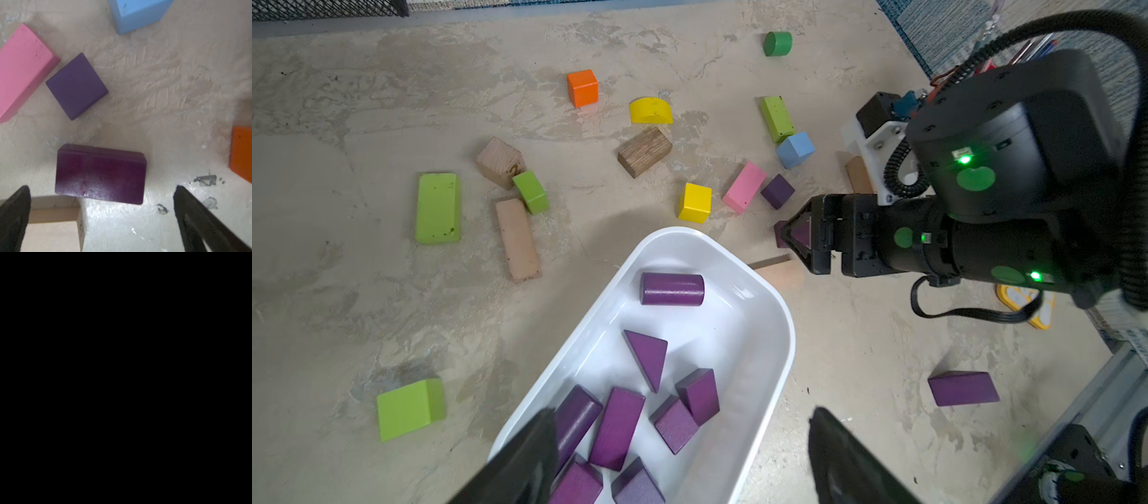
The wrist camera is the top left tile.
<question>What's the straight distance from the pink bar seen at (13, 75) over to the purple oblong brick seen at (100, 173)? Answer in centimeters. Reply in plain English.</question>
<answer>Around 8.5 centimeters.</answer>
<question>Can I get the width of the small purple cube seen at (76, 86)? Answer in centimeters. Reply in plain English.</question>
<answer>About 3.1 centimeters, judging by the image.</answer>
